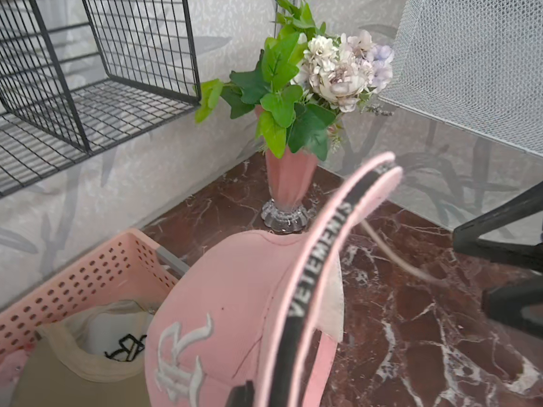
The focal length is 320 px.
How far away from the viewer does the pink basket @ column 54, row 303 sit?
0.411 m

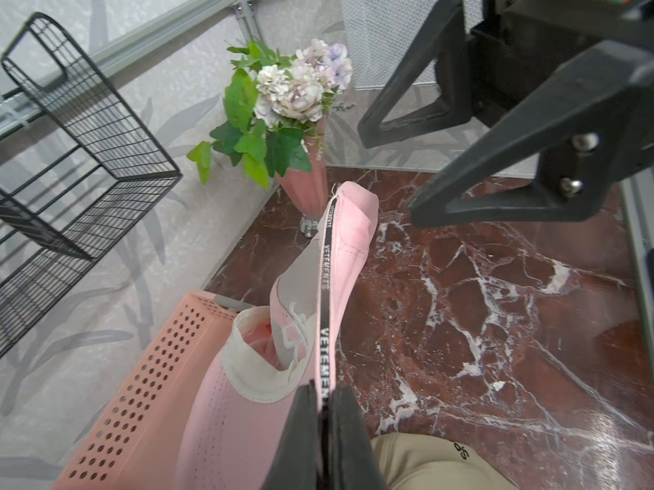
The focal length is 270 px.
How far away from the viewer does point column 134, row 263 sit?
0.505 m

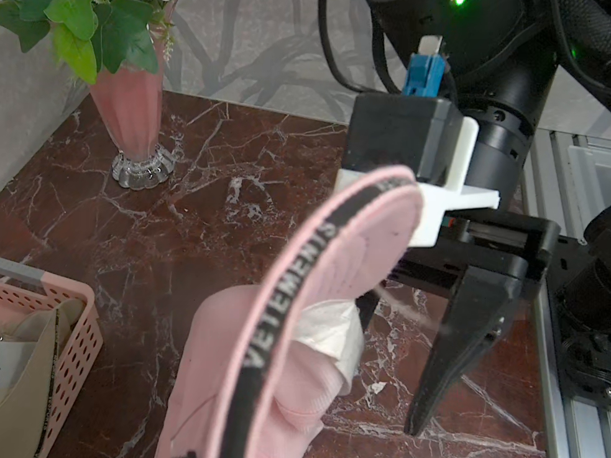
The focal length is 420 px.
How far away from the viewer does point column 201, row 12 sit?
0.703 m

